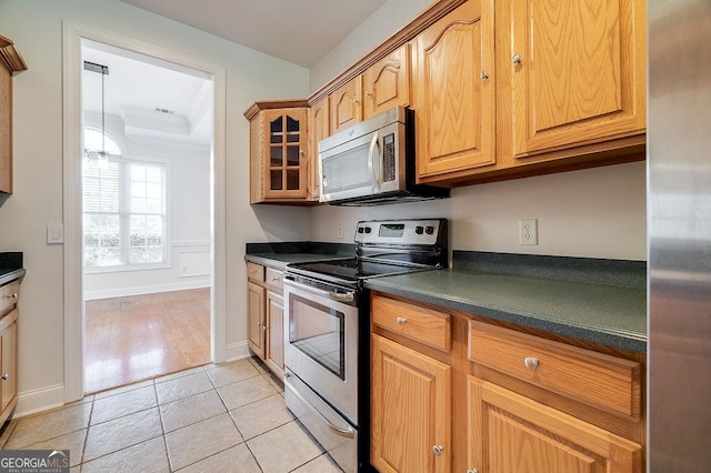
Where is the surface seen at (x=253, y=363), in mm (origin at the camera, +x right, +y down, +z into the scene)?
(-839, 1049, 2535)

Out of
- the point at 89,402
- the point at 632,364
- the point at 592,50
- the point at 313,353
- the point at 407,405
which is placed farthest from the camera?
the point at 89,402

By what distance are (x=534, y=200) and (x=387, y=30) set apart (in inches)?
64.1

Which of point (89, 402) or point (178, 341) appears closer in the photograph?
point (89, 402)

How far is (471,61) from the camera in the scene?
1249 mm

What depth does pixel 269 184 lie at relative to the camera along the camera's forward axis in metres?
2.51

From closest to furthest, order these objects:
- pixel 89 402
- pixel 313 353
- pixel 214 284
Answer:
1. pixel 313 353
2. pixel 89 402
3. pixel 214 284

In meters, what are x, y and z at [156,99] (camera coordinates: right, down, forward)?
(-2.58, -1.77, 3.97)

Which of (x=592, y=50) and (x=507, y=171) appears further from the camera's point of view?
(x=507, y=171)

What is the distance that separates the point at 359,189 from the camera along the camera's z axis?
1.76m

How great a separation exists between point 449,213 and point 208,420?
5.92 feet

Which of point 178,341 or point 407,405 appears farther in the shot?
point 178,341

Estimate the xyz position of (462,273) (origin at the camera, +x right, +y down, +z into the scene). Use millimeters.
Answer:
(522, 181, 1495)

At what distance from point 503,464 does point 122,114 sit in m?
5.54

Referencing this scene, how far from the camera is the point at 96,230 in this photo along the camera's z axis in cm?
475

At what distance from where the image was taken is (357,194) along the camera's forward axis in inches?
70.2

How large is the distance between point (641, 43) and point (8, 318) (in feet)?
9.52

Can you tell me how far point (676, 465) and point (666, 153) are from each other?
0.50m

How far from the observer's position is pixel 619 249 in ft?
3.73

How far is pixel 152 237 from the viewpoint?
17.3 ft

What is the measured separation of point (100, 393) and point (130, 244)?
3719 mm

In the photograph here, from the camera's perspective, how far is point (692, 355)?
0.48 m

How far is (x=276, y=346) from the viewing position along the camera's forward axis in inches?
84.0
